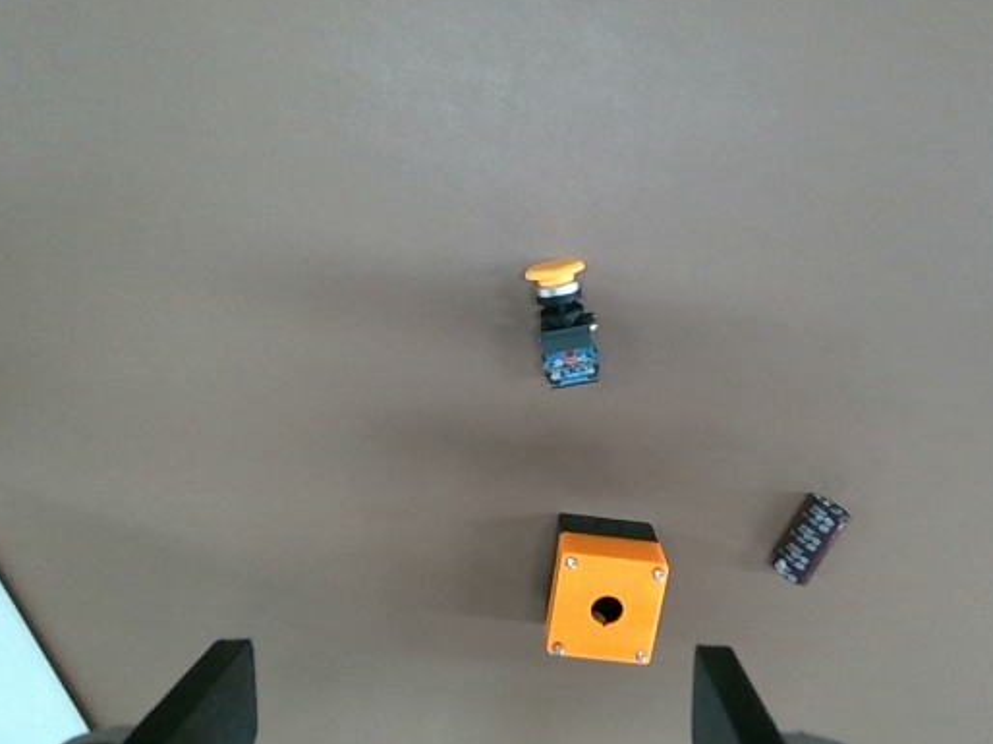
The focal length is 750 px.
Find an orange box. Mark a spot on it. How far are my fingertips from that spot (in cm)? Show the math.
Where the fingertips would meet: pixel (481, 663), depth ≈ 16.4 cm
Orange box: pixel (609, 582), depth ≈ 49.8 cm
Ahead = object depth - fingertip depth = 49.8 - 16.4 = 33.4 cm
Right of the fingertips ≈ 6.4 cm
Down from the fingertips ≈ 6.8 cm
Distance = √(ahead² + right² + down²) = √(33.4² + 6.4² + 6.8²) = 34.7 cm
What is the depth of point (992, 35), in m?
0.46
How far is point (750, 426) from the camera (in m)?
0.53
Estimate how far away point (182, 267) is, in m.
0.50
